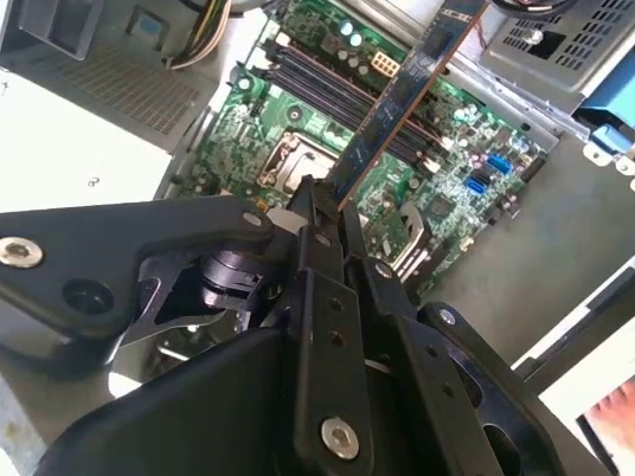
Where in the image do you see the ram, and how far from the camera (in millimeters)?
[410, 96], 142 millimeters

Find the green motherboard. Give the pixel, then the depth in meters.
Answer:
(288, 124), 0.363 meters

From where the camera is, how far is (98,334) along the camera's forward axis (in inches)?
2.52

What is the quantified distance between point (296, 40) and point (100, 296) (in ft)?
0.989

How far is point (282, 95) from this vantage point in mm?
351

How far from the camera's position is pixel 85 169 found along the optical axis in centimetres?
22.5

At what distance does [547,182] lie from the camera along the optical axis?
1.218 ft

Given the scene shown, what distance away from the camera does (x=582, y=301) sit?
0.901 feet

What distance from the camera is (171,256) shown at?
0.088 m

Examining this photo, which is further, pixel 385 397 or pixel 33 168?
pixel 33 168

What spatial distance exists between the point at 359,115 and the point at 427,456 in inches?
12.20

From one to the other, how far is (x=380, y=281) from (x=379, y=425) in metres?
0.048

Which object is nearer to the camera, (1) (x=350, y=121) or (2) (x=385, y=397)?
(2) (x=385, y=397)

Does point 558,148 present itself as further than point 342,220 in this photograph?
Yes

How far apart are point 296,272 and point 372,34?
0.277m

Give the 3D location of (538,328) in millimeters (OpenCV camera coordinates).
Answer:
(149, 61, 318)

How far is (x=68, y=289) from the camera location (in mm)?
67

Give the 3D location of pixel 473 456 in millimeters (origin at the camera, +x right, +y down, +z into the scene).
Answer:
(23, 32, 70)

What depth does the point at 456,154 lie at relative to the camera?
1.244ft
